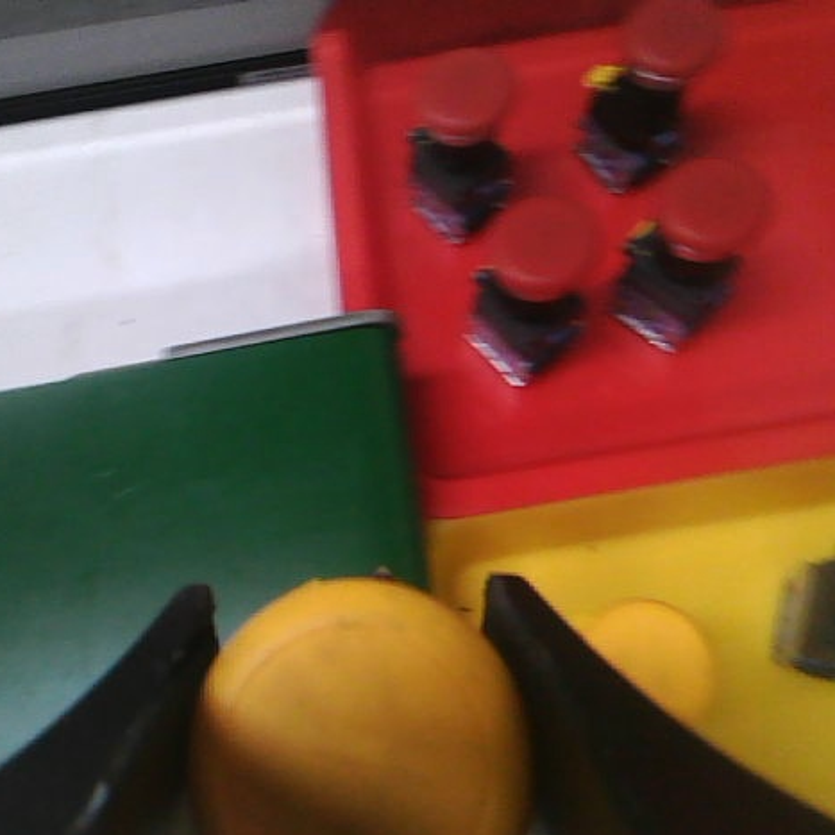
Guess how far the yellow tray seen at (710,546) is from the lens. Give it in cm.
32.3 cm
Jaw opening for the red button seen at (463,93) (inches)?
1.3 in
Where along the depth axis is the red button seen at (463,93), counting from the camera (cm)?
32.2 cm
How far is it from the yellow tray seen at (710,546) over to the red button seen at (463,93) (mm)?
189 mm
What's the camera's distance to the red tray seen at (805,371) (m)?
0.344 m
